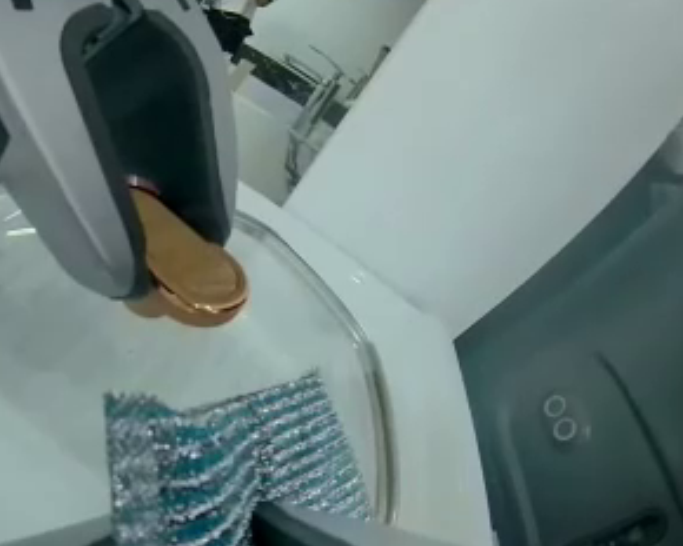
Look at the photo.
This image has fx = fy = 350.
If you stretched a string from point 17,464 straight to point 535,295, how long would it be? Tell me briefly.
About 529 millimetres apart.
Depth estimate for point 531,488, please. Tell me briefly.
About 298 millimetres from the camera.
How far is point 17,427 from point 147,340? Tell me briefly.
They're about 92 millimetres apart.
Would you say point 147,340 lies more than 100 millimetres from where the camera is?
yes
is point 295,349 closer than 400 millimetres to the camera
yes
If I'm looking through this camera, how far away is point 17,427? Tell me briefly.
Around 109 millimetres.
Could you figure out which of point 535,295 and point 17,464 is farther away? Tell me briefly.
Point 535,295, I'd say.
